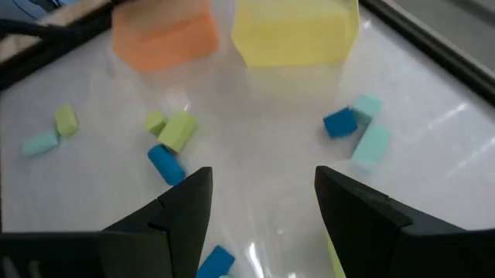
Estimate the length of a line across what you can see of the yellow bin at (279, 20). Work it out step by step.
True size: about 18.1 cm
Edge pixels: (232, 33), (356, 33)
Size in pixels = 356 - 232 = 124 px
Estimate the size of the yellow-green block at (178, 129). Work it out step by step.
True size: about 5.9 cm
Edge pixels: (167, 146), (189, 114)
Size in pixels = sqrt((189 - 167)^2 + (146 - 114)^2) = 39 px
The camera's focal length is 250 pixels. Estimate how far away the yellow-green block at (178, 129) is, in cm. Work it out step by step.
Distance = focal length * true size / size in pixels = 250 * 5.9 / 39 = 37.8 cm
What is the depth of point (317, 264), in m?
0.298
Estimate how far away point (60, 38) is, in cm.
53.8
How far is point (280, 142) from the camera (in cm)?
37.1
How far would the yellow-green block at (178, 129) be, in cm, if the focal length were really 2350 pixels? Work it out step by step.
Distance = focal length * true size / size in pixels = 2350 * 5.9 / 39 = 355.5 cm
